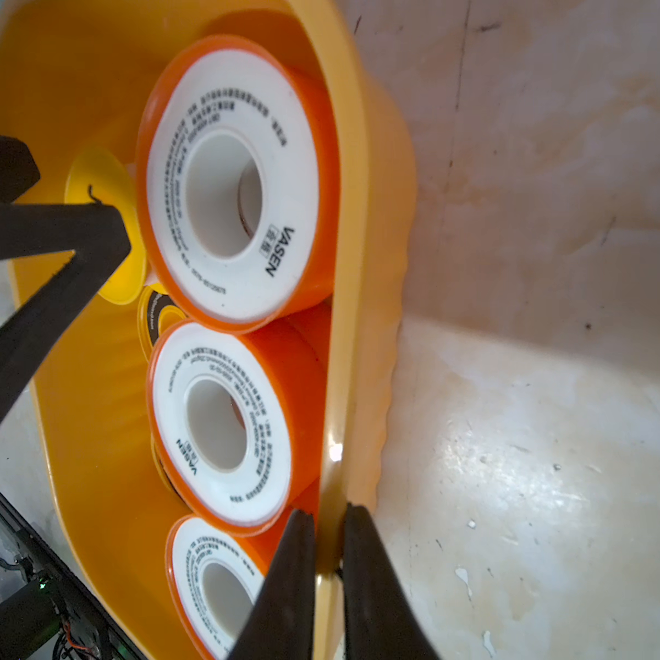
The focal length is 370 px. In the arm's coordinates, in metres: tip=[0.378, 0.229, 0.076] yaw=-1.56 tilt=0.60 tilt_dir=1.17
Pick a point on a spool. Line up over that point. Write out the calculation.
Spool: at (236, 149)
Spot straight below the gripper: (331, 531)
Gap right in the picture ≈ -0.044 m
Gap up in the picture ≈ 0.091 m
Picture right, in the arm's axes = (cos(yaw), sin(yaw)) = (cos(-1.56), sin(-1.56)) = (0.011, -1.000)
Picture up, in the arm's axes = (-sin(yaw), cos(yaw)) = (1.000, 0.011)
Move = gap right * picture right + gap up * picture up = -0.044 * (0.011, -1.000) + 0.091 * (1.000, 0.011) = (0.091, 0.045) m
New position = tip + move = (0.378, 0.229) + (0.091, 0.045) = (0.469, 0.274) m
Length of the move = sqrt(0.091^2 + 0.045^2) = 0.102 m
Lined up before moving (within 0.02 m)? 0.102 >= 0.02, so no
